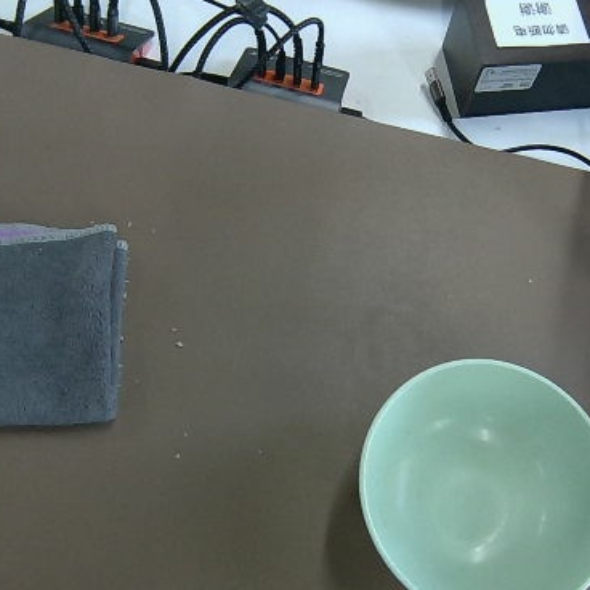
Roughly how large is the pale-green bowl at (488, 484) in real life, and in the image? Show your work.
True size ≈ 13.4 cm
Opposite edges: (392, 396), (586, 589)
Size in the image = √((586 − 392)² + (589 − 396)²) = 274 px
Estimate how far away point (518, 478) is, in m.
0.421
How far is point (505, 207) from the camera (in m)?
0.502
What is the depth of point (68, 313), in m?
0.435
